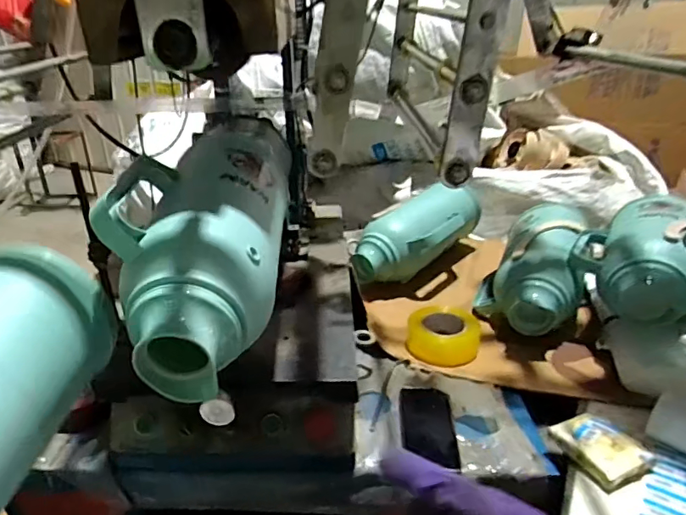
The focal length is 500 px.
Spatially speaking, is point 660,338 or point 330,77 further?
point 660,338

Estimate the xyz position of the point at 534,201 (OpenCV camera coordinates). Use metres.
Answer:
(0.495, -0.141, 1.395)

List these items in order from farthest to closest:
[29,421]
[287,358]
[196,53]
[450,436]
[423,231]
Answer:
[423,231], [450,436], [287,358], [196,53], [29,421]

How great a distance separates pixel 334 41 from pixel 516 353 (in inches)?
27.81

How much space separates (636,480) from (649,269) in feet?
1.054

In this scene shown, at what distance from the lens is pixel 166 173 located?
543mm

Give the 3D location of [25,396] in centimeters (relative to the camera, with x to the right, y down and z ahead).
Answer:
(-24.3, 10.6, 35.8)

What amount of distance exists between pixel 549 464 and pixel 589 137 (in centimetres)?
161.6

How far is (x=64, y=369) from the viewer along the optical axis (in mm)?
404

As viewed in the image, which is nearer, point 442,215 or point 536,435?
point 536,435

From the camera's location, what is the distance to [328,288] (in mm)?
837

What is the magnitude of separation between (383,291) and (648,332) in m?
0.485

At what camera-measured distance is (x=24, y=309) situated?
397mm

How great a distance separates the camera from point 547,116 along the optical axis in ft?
7.059

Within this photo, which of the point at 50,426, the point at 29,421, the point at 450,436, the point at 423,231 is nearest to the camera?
the point at 29,421

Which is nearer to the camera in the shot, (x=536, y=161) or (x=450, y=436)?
(x=450, y=436)

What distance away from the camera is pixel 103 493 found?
68.5 centimetres

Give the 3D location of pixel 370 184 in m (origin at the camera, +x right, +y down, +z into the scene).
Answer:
(0.075, -0.205, 1.481)

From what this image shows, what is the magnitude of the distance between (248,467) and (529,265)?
60.1cm

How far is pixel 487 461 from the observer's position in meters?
0.720

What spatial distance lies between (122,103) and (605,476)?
111.5cm

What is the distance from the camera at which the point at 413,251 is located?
1.087 meters

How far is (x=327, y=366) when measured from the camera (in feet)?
2.142
